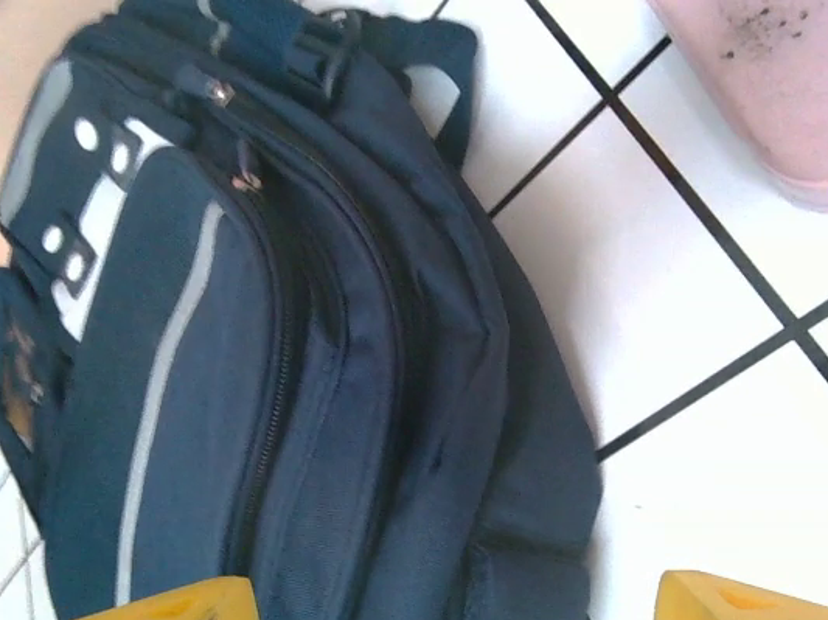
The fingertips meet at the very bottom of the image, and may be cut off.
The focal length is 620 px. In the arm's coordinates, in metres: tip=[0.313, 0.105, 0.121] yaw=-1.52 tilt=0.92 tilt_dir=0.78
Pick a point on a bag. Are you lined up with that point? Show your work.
Bag: pixel (277, 369)
Spot straight below the gripper: (709, 546)
Error right in the image ~ -0.084 m
Error up in the image ~ 0.052 m
Image right, in the arm's axes = (cos(yaw), sin(yaw)) = (cos(-1.52), sin(-1.52)) = (0.051, -0.999)
Image up, in the arm's axes = (-sin(yaw), cos(yaw)) = (0.999, 0.051)
Move = error right * image right + error up * image up = -0.084 * (0.051, -0.999) + 0.052 * (0.999, 0.051) = (0.048, 0.087) m
Target = tip + move = (0.313, 0.105) + (0.048, 0.087) = (0.361, 0.192) m
Distance to move = sqrt(0.048**2 + 0.087**2) = 0.099 m
Lined up (within 0.02 m)? 0.099 >= 0.02, so no
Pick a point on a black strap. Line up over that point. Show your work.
Black strap: pixel (401, 42)
Spot straight below the gripper: (709, 546)
Error right in the image ~ -0.104 m
Error up in the image ~ 0.210 m
Image right, in the arm's axes = (cos(yaw), sin(yaw)) = (cos(-1.52), sin(-1.52)) = (0.051, -0.999)
Image up, in the arm's axes = (-sin(yaw), cos(yaw)) = (0.999, 0.051)
Move = error right * image right + error up * image up = -0.104 * (0.051, -0.999) + 0.210 * (0.999, 0.051) = (0.204, 0.115) m
Target = tip + move = (0.313, 0.105) + (0.204, 0.115) = (0.517, 0.220) m
Distance to move = sqrt(0.204**2 + 0.115**2) = 0.234 m
Lined up to begin with (within 0.02 m)? 0.234 >= 0.02, so no
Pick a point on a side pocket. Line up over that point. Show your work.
Side pocket: pixel (31, 345)
Spot straight below the gripper: (709, 546)
Error right in the image ~ -0.346 m
Error up in the image ~ 0.104 m
Image right, in the arm's axes = (cos(yaw), sin(yaw)) = (cos(-1.52), sin(-1.52)) = (0.051, -0.999)
Image up, in the arm's axes = (-sin(yaw), cos(yaw)) = (0.999, 0.051)
Move = error right * image right + error up * image up = -0.346 * (0.051, -0.999) + 0.104 * (0.999, 0.051) = (0.086, 0.351) m
Target = tip + move = (0.313, 0.105) + (0.086, 0.351) = (0.399, 0.456) m
Distance to move = sqrt(0.086**2 + 0.351**2) = 0.361 m
Lined up to begin with (within 0.02 m)? 0.361 >= 0.02, so no
